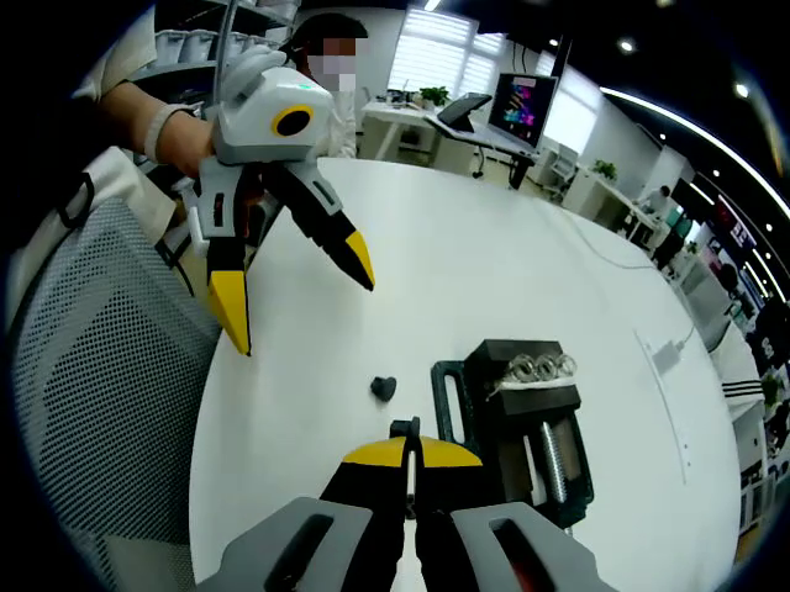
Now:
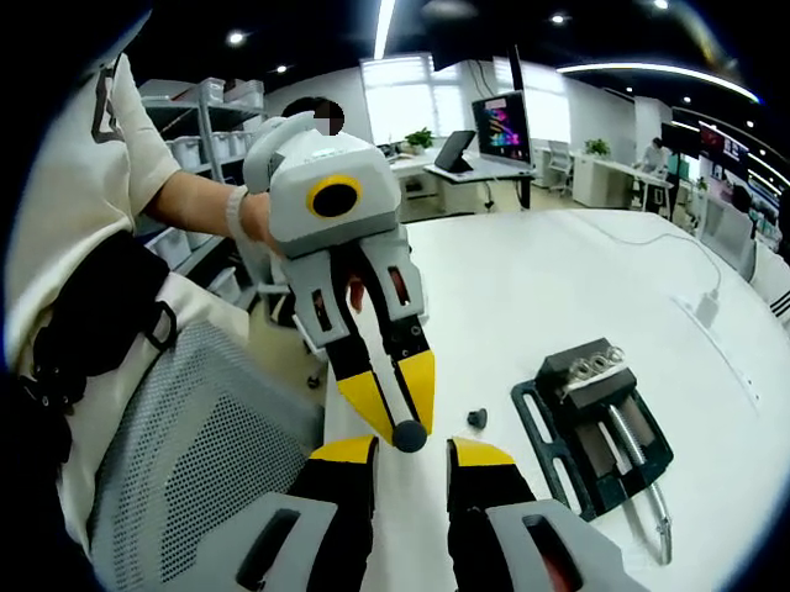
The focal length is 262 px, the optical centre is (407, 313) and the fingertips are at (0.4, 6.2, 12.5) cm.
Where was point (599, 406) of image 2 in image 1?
[530, 418]
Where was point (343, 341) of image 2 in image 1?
[227, 239]
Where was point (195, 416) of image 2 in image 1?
[86, 309]
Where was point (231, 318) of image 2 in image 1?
[153, 207]
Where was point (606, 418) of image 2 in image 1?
[534, 435]
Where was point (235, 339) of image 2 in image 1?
[147, 230]
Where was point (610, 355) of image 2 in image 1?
[560, 364]
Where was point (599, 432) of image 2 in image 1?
[522, 448]
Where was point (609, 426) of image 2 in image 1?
[534, 444]
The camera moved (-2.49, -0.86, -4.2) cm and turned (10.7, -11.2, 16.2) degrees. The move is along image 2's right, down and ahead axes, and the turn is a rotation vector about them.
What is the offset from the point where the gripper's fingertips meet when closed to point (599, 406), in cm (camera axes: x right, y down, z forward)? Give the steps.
In image 1: (530, 418)
Lens distortion: too large to triangulate
Depth by eye ~ 16.3 cm
Right of the camera ~ 15.8 cm
Down from the camera ~ 7.6 cm
From the fingertips = (right, down, depth) - fingertips = (15.8, 7.6, 16.3) - (0.4, 6.2, 12.5) = (15.4, 1.4, 3.8) cm
Between the fingers? no
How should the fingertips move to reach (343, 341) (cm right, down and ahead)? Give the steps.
In image 1: (227, 239)
Lens distortion: too large to triangulate
Depth by eye ~ 14.0 cm
Right of the camera = (x - centre x) * depth / focal length = (343 - 407) * 14.0 / 262 = -3.4 cm
Down from the camera = (y - centre y) * depth / focal length = (341 - 313) * 14.0 / 262 = 1.5 cm
From the fingertips = (right, down, depth) - fingertips = (-3.4, 1.5, 14.0) - (0.4, 6.2, 12.5) = (-3.8, -4.7, 1.5) cm
Between the fingers? no
